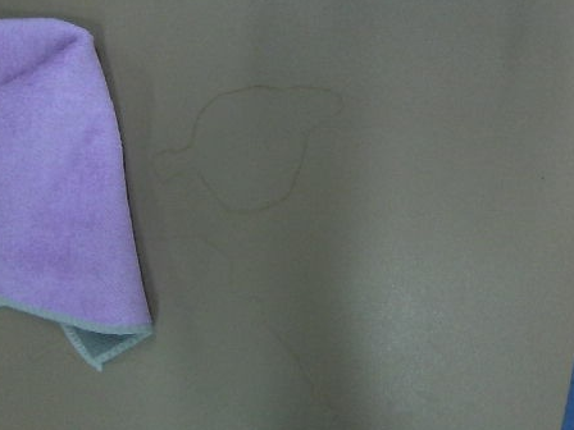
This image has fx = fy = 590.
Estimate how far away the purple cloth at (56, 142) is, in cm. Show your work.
Physical size ≈ 15.3 cm
Endpoints: (56, 21), (56, 320)
Size in pixels = 320 - 21 = 299 px
Depth = focal length · physical size / size in pixels = 590 · 15.3 / 299 = 30.2 cm
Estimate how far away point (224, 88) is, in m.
0.315
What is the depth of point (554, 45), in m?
0.310
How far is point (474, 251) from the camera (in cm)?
31.8
